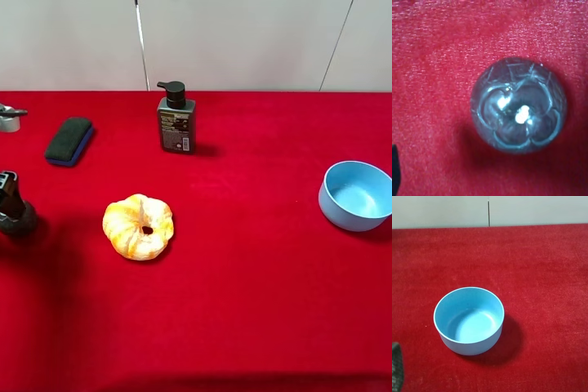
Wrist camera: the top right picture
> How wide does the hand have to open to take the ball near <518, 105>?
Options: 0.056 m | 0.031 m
0.056 m
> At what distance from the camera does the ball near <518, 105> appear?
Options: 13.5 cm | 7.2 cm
13.5 cm
